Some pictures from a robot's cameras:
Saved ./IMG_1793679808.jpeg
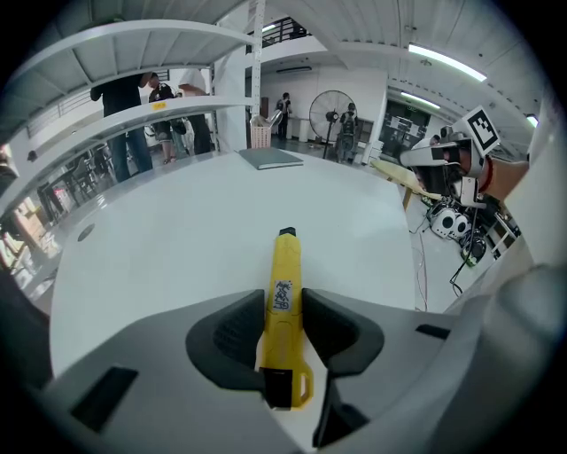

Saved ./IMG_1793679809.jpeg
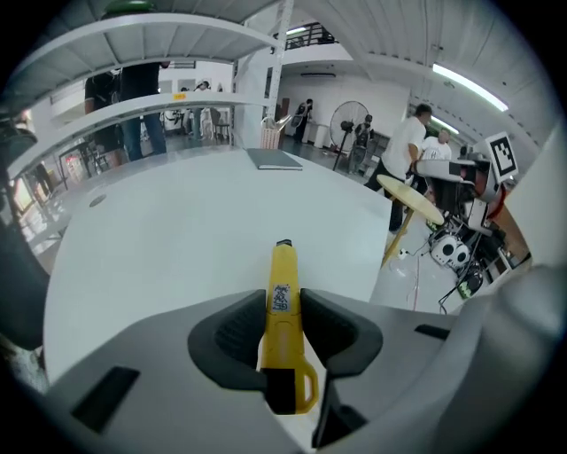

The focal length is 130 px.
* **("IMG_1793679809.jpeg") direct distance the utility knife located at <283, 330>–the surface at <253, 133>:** 1.36 m
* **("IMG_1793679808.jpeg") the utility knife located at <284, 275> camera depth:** 0.11 m
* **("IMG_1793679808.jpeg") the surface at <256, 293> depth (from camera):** 0.09 m
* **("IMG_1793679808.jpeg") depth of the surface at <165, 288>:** 0.11 m
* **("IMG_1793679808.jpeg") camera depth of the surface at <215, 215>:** 0.20 m
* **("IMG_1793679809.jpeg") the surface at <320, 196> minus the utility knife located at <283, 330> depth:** 0.23 m
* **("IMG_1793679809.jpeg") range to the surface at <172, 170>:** 0.33 m
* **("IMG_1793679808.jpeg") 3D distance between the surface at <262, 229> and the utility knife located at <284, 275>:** 0.08 m
